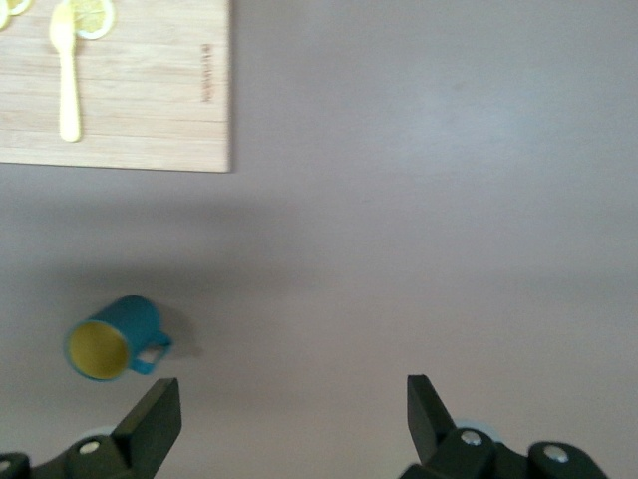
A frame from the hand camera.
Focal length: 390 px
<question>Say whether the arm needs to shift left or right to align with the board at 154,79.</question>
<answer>With respect to the fingers, the board at 154,79 is located on the left.</answer>
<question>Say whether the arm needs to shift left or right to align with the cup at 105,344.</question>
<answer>With respect to the fingers, the cup at 105,344 is located on the left.</answer>
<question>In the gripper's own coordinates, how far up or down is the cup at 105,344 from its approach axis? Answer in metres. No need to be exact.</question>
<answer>The TCP, moving up or down in gripper coordinates to center on the cup at 105,344, needs to go 0.11 m down.</answer>
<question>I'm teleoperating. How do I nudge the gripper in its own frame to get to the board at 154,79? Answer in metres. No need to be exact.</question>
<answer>Using the gripper's own axes, the move from the fingertips to the board at 154,79 is 0.19 m left, 0.22 m up and 0.34 m forward.</answer>
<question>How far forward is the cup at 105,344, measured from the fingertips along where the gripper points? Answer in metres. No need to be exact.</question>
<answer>Only counting the approach direction, the cup at 105,344 is forward of the fingertip plane by 0.32 m.</answer>
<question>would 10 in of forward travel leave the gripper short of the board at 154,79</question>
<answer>Yes</answer>
